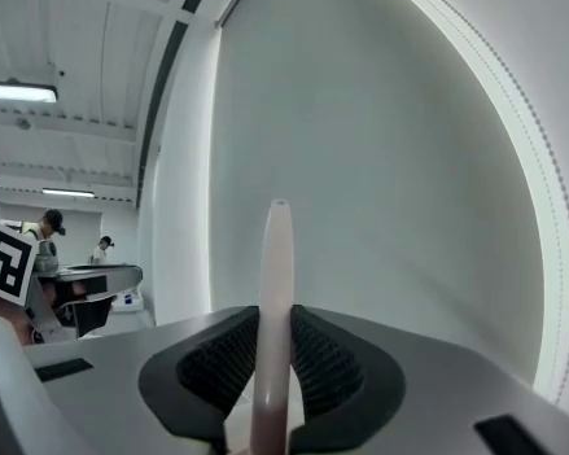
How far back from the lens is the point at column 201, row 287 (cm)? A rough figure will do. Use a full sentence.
The point at column 201, row 287 has a depth from the camera of 66cm.
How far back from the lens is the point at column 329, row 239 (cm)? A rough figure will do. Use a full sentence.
The point at column 329, row 239 has a depth from the camera of 28cm.
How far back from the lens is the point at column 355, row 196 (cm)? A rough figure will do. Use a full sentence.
The point at column 355, row 196 has a depth from the camera of 25cm.
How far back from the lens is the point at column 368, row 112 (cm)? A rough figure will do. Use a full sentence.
The point at column 368, row 112 has a depth from the camera of 23cm.
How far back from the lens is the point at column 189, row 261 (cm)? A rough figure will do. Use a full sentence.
The point at column 189, row 261 has a depth from the camera of 65cm.
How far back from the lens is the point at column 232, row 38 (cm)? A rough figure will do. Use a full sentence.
The point at column 232, row 38 has a depth from the camera of 69cm.
